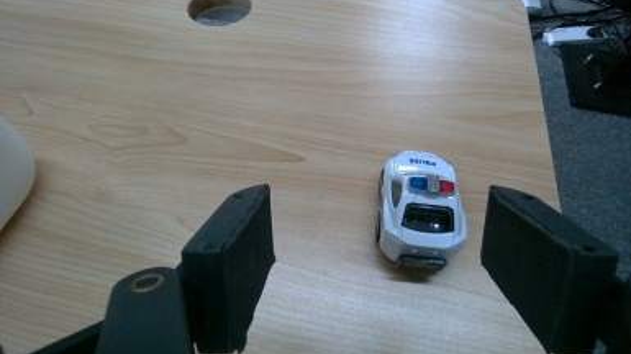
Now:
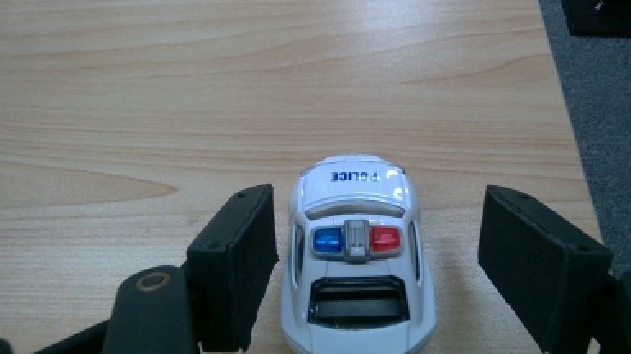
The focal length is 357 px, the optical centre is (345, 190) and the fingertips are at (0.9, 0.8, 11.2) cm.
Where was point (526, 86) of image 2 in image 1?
[526, 129]
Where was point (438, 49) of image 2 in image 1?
[471, 99]
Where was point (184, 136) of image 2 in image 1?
[307, 129]
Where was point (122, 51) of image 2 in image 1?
[265, 70]
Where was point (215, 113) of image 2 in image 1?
[327, 118]
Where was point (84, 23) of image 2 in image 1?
[239, 49]
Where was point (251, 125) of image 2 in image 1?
[350, 128]
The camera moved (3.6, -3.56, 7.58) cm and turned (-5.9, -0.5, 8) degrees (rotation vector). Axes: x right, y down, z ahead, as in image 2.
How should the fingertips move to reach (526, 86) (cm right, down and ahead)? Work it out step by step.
Match in image 1: (526, 129)
Lens distortion: small
Corrected for the turn = (526, 129) rotated by (5.9, 0.5, -8) degrees = (522, 64)
Parallax in y = 64 - 86 = -22 px
Pixels from centre = 64 - 190 = -126 px
Depth = (focal length × move down - pixels from centre × move ahead) / parallax = (357 × (-3.56) - (-126) × 7.58) / (-22) = (-1270.92 - (-955.08)) / (-22) = -315.84 / (-22) = 14.4 cm
Right of the camera = (x - centre x) × depth / focal length = (526 - 345) × 14.4 / 357 = 7.3 cm
Down from the camera = (y - centre y) × depth / focal length = (86 - 190) × 14.4 / 357 = -4.2 cm
From the fingertips = (right, down, depth) - fingertips = (7.3, -4.2, 14.4) - (0.9, 0.8, 11.2) = (6.4, -5.0, 3.2) cm
Would the fingertips close on that exact spot? no
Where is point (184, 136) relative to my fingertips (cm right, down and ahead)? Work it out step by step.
Match in image 1: (307, 129)
Lens distortion: small
Corrected for the turn = (307, 129) rotated by (5.9, 0.5, -8) degrees = (298, 96)
Parallax in x = 298 - 184 = 114 px
Pixels from centre = 298 - 345 = -47 px
Depth = (focal length × move right - pixels from centre × move ahead) / parallax = (357 × 3.6 - (-47) × 7.58) / 114 = (1285.2 - (-356.26)) / 114 = 1641.46 / 114 = 14.4 cm
Right of the camera = (x - centre x) × depth / focal length = (184 - 345) × 14.4 / 357 = -6.5 cm
Down from the camera = (y - centre y) × depth / focal length = (136 - 190) × 14.4 / 357 = -2.2 cm
From the fingertips = (right, down, depth) - fingertips = (-6.5, -2.2, 14.4) - (0.9, 0.8, 11.2) = (-7.4, -3.0, 3.2) cm
Would the fingertips close on that exact spot? no
